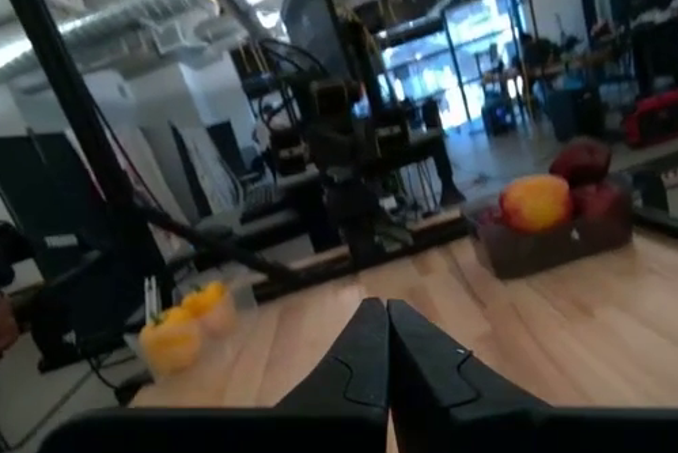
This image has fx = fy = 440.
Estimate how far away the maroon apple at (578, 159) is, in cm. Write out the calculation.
Actual size ≈ 6.3 cm
Endpoints: (563, 149), (605, 177)
Apparent size = sqrt((605 - 563)^2 + (177 - 149)^2) = 50 px
Distance from the camera = focal length * actual size / apparent size = 440 * 6.3 / 50 = 55.4 cm
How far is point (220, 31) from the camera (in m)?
4.77
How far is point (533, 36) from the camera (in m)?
4.53
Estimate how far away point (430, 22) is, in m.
4.55
